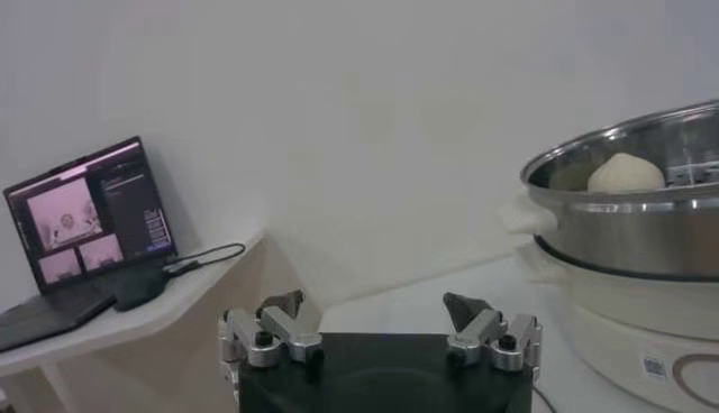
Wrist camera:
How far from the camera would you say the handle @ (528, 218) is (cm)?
36.7
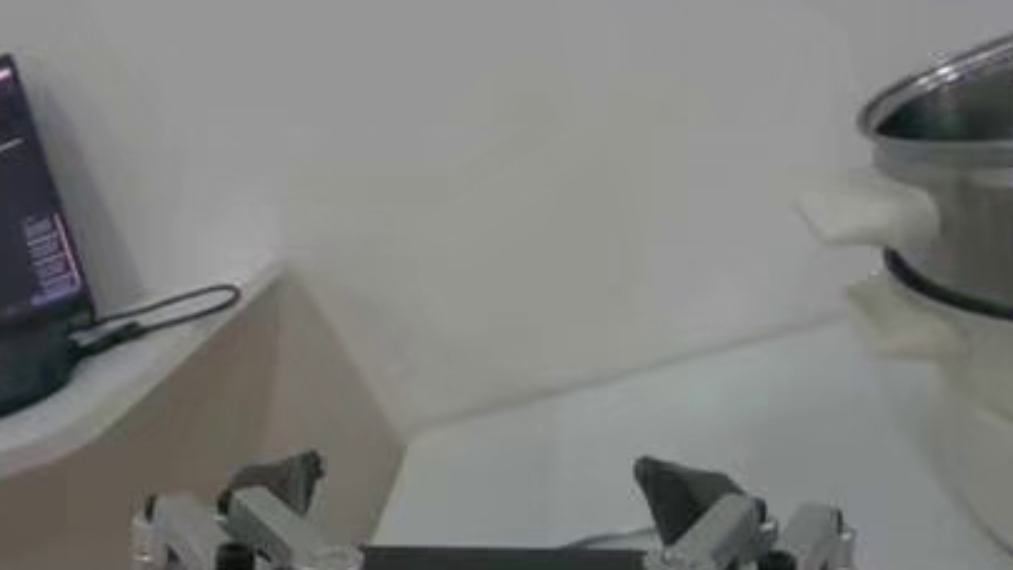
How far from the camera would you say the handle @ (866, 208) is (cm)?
36.4
